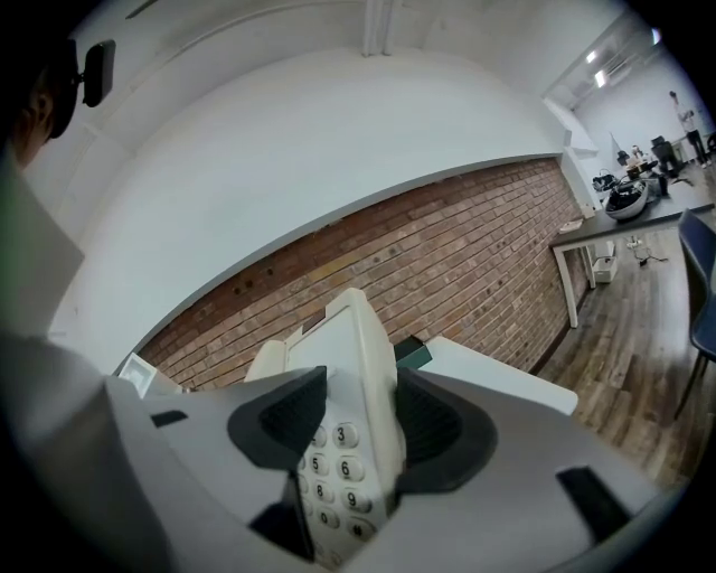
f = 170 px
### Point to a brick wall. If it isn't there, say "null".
x=448, y=269

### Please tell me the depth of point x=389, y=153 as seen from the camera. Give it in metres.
Approximately 0.629m.

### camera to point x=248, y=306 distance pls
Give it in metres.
Approximately 0.703m.

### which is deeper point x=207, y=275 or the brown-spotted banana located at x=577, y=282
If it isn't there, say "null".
null

